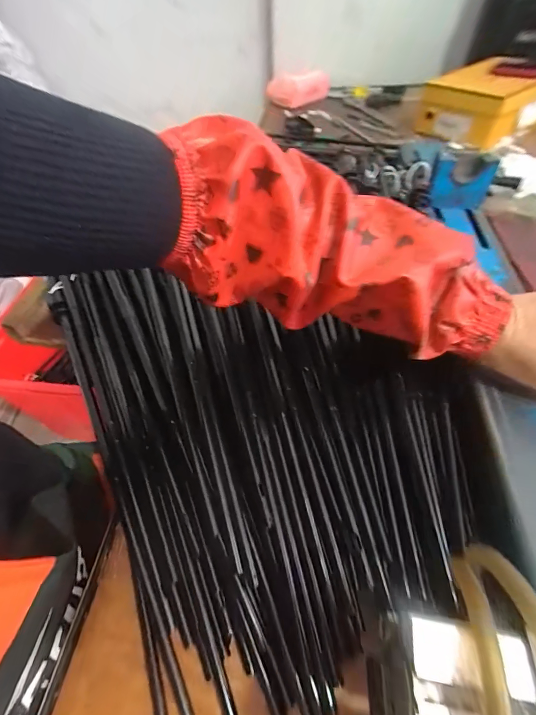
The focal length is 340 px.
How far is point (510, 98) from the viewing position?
0.698 metres

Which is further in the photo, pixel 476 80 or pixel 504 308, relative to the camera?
pixel 476 80

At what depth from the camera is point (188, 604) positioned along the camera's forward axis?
0.259 meters

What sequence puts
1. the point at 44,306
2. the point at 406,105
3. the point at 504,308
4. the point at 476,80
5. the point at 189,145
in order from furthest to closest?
1. the point at 406,105
2. the point at 476,80
3. the point at 44,306
4. the point at 504,308
5. the point at 189,145

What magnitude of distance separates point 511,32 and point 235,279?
3.856ft

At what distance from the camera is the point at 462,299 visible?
242mm

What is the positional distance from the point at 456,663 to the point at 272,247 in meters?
0.216

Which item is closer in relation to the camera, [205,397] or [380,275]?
[380,275]

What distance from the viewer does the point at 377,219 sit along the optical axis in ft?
0.823

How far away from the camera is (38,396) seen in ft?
2.408

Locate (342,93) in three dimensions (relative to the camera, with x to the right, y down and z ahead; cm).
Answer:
(23.7, -85.5, 109.3)

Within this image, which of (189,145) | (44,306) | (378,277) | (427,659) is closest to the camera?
(427,659)

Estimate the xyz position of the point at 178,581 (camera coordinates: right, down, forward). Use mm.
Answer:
(-71, 174, 266)

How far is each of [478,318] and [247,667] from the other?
0.965ft

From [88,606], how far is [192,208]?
0.311 m

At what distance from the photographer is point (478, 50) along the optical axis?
0.945m

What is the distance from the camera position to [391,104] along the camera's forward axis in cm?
100.5

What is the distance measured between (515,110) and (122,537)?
40.71 inches

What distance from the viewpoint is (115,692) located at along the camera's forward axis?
9.23 inches

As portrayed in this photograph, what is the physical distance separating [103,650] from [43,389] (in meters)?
0.636

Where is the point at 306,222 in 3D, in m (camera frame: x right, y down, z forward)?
(0.025, -0.091, 0.228)

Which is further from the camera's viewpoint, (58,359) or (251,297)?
(58,359)

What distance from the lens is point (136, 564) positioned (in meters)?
0.279
